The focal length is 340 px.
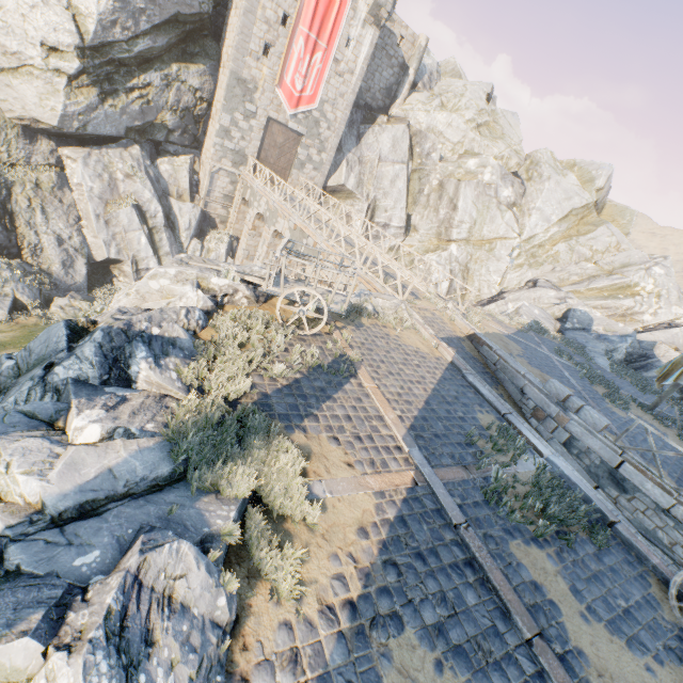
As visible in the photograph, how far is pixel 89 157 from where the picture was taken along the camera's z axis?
19297 mm

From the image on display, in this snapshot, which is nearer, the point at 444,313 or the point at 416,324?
the point at 416,324

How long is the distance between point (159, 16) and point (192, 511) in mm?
25518

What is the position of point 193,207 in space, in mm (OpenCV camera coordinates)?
(-10178, -9223, 23516)

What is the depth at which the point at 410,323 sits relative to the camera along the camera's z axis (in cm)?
1181

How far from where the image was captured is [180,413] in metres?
4.39

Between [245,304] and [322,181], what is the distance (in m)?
23.4

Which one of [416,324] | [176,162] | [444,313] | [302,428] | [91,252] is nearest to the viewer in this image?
[302,428]

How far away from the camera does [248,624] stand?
318cm

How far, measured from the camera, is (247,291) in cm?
812

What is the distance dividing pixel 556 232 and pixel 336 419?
103 ft

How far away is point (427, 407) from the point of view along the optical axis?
25.7 feet

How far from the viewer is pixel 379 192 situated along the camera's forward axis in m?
30.4

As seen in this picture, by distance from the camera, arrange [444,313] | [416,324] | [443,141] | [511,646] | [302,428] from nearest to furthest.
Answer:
1. [511,646]
2. [302,428]
3. [416,324]
4. [444,313]
5. [443,141]

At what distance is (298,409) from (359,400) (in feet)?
4.85

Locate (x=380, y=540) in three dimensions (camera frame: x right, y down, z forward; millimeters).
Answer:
(511, 2609, 4477)

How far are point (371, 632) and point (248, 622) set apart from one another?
4.27 feet

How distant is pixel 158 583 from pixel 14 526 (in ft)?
4.54

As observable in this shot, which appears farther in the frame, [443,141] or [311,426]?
[443,141]

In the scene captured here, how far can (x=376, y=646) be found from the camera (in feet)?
11.3

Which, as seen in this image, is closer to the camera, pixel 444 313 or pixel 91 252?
pixel 444 313

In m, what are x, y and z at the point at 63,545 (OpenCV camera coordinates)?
(-2.33, 1.71, 2.87)

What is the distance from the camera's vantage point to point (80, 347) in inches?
186
